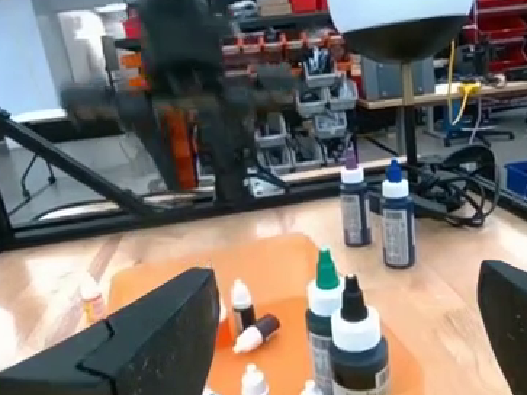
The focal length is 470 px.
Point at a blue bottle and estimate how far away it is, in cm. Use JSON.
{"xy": [398, 224], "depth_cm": 49.8}
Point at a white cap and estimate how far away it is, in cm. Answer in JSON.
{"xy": [253, 378], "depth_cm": 29.9}
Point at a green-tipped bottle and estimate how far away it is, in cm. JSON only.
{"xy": [324, 289], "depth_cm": 27.5}
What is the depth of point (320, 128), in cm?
232.4
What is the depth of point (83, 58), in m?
4.54
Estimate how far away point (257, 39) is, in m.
2.19
